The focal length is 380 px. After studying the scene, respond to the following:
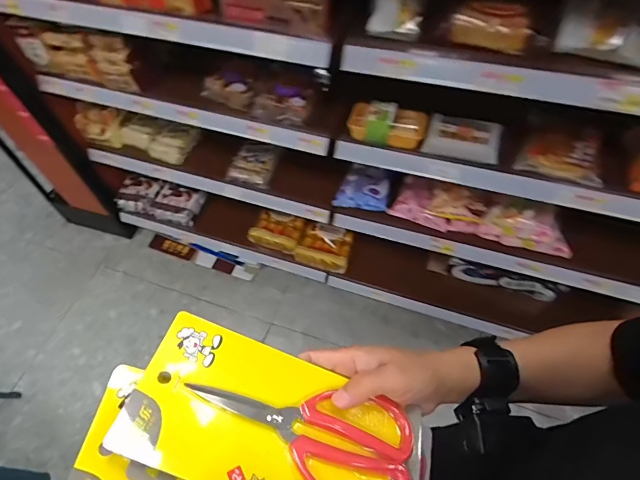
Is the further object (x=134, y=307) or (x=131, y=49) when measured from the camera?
(x=134, y=307)

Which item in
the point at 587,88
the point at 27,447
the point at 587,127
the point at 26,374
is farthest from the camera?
the point at 26,374

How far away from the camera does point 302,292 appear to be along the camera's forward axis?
1.477 meters

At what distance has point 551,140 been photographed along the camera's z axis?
0.850 metres

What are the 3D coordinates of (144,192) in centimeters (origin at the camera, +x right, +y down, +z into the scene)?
(-70.5, -18.7, 149.4)

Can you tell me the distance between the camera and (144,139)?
1.259 metres

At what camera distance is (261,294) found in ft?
4.968

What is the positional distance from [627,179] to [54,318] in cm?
182.1

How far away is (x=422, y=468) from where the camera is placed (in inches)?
11.43

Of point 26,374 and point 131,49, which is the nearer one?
point 131,49

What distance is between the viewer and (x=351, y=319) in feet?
4.735

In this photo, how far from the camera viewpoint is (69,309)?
1467mm

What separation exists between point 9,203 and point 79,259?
52.0cm

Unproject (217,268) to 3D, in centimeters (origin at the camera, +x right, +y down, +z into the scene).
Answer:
(-43.3, 12.2, 157.4)

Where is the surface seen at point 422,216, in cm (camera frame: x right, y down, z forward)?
(27.8, -6.2, 109.3)

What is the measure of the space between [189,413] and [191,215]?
1.288 meters

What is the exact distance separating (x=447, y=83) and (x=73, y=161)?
121.4 cm

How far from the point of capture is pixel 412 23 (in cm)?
69.5

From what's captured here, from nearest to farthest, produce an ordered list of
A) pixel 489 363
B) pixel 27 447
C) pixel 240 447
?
pixel 240 447, pixel 489 363, pixel 27 447

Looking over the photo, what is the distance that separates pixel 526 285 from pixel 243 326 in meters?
0.962

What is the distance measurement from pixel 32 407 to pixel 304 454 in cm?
147.7

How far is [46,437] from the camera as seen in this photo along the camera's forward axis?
3.958 ft

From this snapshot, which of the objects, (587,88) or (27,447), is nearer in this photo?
(587,88)
